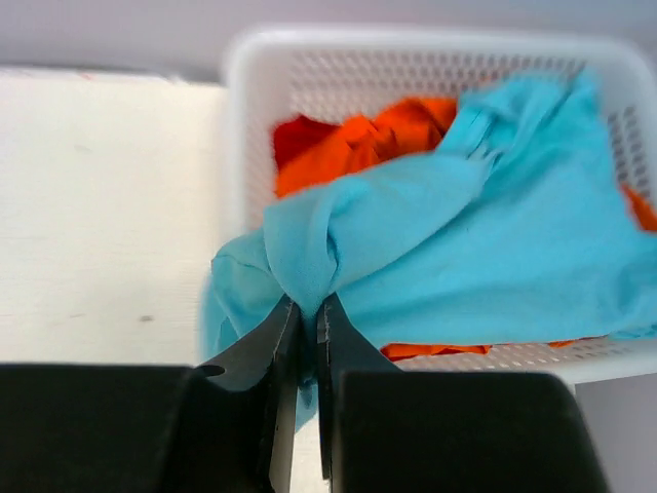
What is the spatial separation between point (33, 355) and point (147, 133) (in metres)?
0.210

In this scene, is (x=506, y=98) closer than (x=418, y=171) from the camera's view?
No

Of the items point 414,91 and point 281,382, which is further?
point 414,91

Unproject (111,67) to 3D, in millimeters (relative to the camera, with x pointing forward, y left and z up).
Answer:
(360, 197, 168)

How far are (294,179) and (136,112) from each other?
16.1cm

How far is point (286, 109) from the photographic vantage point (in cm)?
34.5

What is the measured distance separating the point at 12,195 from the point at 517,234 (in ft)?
1.309

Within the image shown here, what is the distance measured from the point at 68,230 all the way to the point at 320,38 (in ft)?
0.853

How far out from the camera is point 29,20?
0.980 ft

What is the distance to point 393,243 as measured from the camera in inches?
7.26

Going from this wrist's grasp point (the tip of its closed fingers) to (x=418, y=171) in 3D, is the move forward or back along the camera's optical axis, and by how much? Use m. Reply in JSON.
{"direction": "forward", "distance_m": 0.079}

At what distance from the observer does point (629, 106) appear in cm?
32.8

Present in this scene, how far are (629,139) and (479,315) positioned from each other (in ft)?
0.739

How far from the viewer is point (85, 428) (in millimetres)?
31

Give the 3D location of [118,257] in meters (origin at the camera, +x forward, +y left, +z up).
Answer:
(0.343, 0.180, -0.004)

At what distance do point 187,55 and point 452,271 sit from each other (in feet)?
0.954

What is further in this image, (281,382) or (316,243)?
(316,243)

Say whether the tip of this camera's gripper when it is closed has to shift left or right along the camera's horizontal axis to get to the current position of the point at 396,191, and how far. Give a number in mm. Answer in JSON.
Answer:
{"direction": "right", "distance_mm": 40}

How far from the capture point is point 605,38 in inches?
12.58

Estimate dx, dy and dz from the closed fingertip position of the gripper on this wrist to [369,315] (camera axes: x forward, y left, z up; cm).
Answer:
(6.6, -2.8, -1.7)

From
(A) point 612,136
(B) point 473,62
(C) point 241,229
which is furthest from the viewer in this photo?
(A) point 612,136

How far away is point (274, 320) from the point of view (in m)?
0.108

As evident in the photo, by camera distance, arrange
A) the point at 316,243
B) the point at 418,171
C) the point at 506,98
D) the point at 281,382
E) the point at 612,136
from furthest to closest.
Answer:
1. the point at 612,136
2. the point at 506,98
3. the point at 418,171
4. the point at 316,243
5. the point at 281,382

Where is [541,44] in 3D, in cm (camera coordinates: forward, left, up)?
(31.1, -16.6, 16.3)

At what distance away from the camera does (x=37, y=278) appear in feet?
1.088

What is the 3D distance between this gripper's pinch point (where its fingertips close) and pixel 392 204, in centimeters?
7.0

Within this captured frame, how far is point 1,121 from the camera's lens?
342mm
